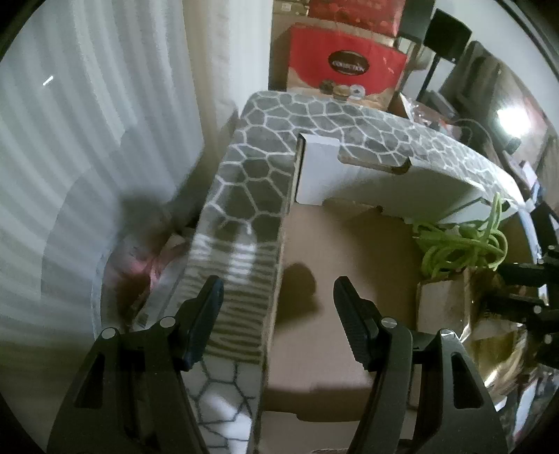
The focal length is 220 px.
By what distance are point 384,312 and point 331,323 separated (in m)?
0.042

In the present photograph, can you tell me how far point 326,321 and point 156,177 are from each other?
0.371 meters

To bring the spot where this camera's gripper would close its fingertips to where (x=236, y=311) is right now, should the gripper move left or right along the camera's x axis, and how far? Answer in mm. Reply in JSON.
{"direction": "left", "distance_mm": 28}

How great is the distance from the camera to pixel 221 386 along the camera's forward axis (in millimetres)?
108

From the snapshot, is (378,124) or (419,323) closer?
(419,323)

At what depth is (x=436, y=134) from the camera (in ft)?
0.839

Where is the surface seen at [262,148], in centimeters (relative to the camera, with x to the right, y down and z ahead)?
(-1.6, -7.8, 20.6)

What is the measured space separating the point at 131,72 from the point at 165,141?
0.141 meters

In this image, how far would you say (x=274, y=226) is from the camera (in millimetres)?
167

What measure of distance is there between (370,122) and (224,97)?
0.210m

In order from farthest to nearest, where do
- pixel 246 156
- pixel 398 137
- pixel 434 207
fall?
pixel 398 137
pixel 246 156
pixel 434 207

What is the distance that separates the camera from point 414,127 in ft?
0.833

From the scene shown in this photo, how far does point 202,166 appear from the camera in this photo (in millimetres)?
413

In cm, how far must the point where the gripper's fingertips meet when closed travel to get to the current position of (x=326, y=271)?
3.9

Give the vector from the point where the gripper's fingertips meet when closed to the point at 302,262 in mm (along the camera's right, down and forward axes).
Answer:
(17, -9, 20)

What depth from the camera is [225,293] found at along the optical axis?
0.141m

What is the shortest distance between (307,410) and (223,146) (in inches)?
14.94

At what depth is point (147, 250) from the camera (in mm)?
408

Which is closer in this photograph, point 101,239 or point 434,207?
point 434,207

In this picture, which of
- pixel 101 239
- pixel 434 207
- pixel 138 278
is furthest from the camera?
pixel 138 278

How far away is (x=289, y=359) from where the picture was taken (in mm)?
118

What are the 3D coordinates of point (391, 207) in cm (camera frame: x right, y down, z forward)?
(9.5, -1.6, 16.3)

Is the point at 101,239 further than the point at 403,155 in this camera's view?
Yes

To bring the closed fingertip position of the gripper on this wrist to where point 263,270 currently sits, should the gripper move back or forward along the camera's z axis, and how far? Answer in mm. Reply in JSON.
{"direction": "forward", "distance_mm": 20}

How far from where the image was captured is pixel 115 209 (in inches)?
11.19

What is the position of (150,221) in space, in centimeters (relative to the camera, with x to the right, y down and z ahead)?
(-26.0, -0.9, 38.5)

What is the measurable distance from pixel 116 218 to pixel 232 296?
0.295 meters
